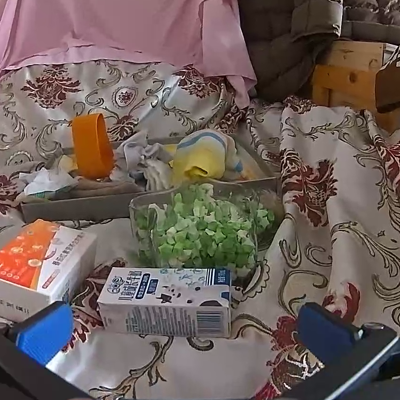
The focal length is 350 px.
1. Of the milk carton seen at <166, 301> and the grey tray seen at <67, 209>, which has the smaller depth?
Looks like the milk carton.
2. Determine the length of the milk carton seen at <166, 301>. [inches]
I make the milk carton seen at <166, 301> about 4.4 in.
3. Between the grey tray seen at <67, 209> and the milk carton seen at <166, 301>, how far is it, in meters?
They're about 0.228 m apart.
